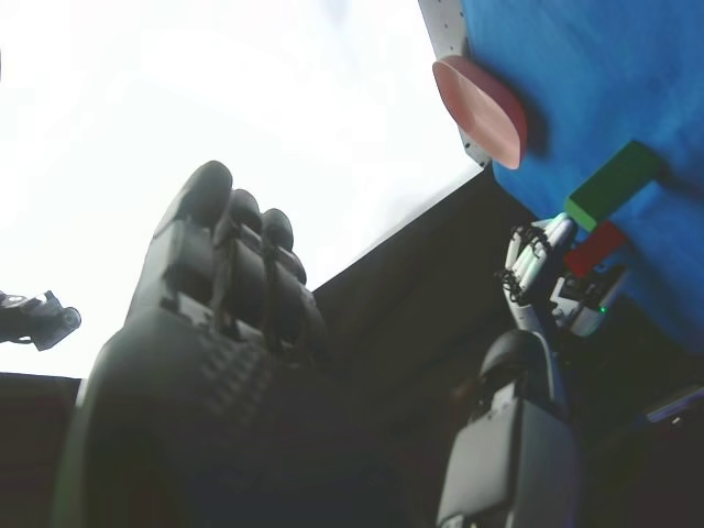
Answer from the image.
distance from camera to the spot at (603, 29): 8 in
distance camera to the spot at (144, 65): 15 in
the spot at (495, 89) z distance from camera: 13 in
